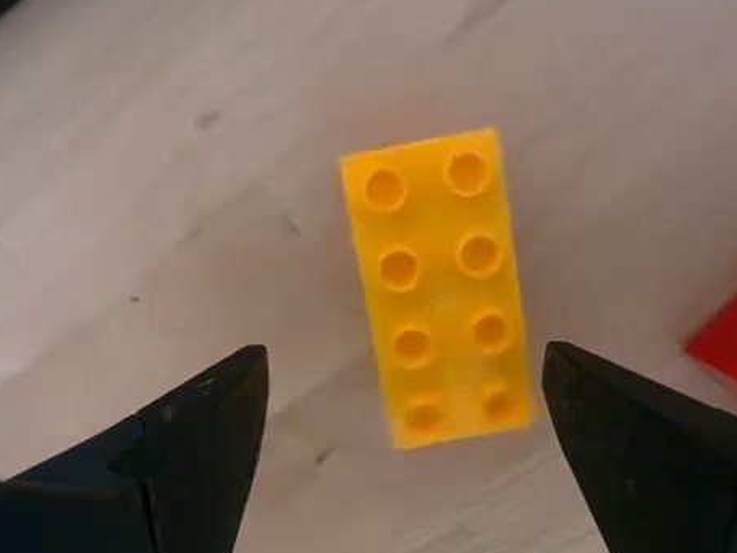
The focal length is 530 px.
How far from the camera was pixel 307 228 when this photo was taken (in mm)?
125

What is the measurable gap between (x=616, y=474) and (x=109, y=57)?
13.2 centimetres

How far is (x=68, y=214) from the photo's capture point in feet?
0.409

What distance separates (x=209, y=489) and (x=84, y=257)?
7.9 centimetres

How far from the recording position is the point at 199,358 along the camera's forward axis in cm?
13.2

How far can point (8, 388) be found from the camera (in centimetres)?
13.3

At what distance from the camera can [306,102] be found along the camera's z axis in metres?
0.120

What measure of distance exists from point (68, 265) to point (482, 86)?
108mm

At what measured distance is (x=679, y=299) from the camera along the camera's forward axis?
129 millimetres

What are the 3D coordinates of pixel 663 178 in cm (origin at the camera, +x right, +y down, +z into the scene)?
(6.9, -2.3, 12.3)

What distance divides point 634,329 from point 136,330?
0.407ft

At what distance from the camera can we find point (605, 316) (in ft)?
0.425

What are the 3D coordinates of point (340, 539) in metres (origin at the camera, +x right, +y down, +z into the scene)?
(-0.008, 0.071, 0.141)

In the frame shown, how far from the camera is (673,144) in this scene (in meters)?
0.122

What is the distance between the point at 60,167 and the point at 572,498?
0.154 metres

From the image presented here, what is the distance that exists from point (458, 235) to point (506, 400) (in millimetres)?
37

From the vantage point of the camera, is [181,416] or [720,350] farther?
[720,350]

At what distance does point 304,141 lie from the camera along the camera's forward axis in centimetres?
12.2

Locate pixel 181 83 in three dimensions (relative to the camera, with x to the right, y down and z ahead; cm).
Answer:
(-4.3, -4.4, 11.9)

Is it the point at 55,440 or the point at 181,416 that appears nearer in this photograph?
the point at 181,416
